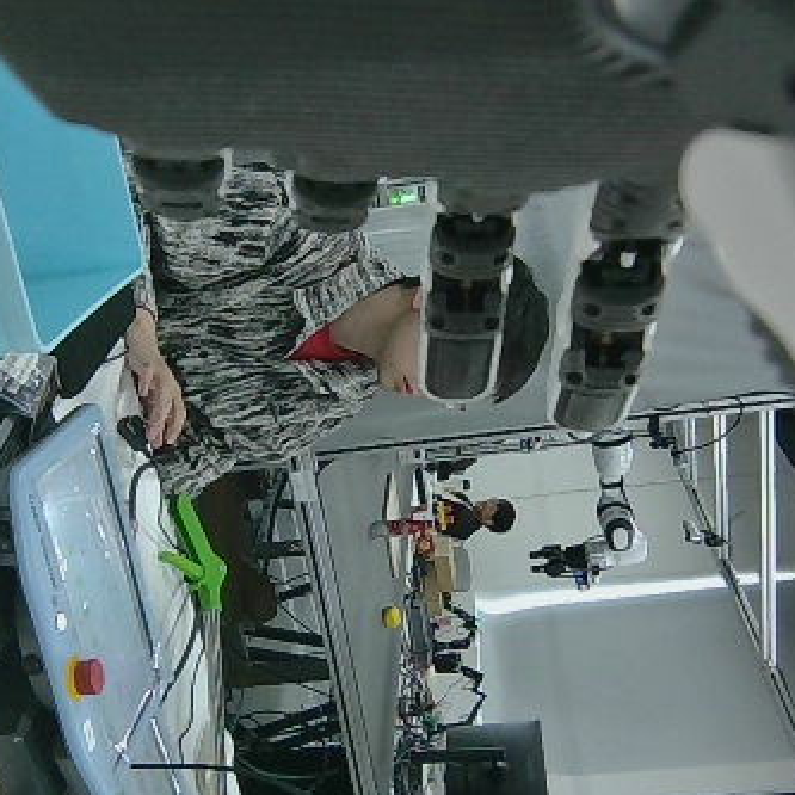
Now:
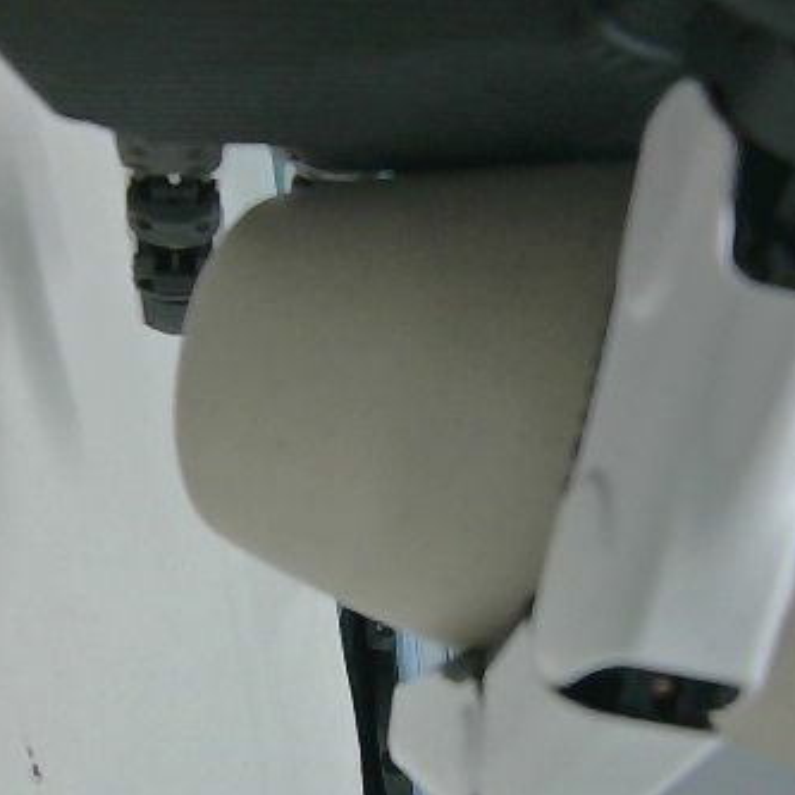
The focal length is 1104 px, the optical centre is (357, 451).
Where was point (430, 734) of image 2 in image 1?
out of view
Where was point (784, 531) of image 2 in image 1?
out of view
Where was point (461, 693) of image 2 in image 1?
out of view
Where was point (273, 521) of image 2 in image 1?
out of view
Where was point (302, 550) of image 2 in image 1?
out of view
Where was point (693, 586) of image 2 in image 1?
out of view
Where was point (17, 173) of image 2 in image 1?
out of view
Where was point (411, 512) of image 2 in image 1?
out of view
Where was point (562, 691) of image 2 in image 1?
out of view
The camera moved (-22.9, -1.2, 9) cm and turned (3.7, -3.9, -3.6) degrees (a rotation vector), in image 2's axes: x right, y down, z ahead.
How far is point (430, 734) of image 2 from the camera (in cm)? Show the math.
Match in image 1: out of view, so can't triangulate
Depth by eye ~ 12.3 cm
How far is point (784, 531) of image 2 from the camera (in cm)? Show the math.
Match in image 1: out of view, so can't triangulate
Depth by eye ~ 7.9 cm
